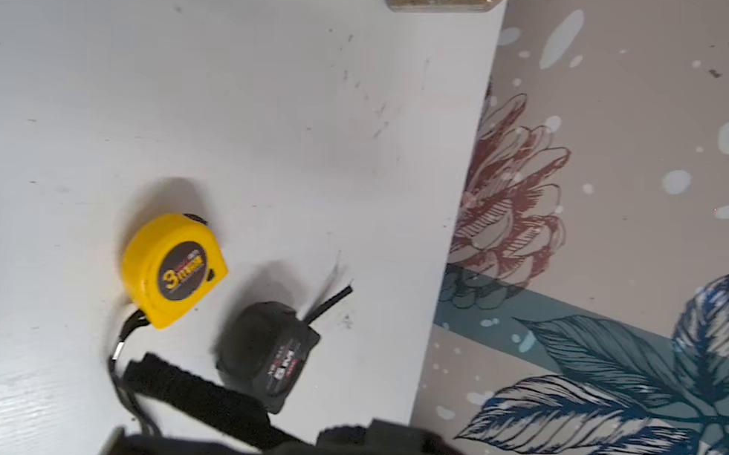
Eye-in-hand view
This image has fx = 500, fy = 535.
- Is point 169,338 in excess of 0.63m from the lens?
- Nope
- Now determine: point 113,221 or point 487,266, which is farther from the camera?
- Point 487,266
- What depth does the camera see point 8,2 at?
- About 0.212m
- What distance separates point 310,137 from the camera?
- About 0.386m
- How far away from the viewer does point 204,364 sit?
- About 0.347m
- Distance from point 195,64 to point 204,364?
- About 0.191m
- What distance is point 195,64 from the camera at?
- About 0.292m
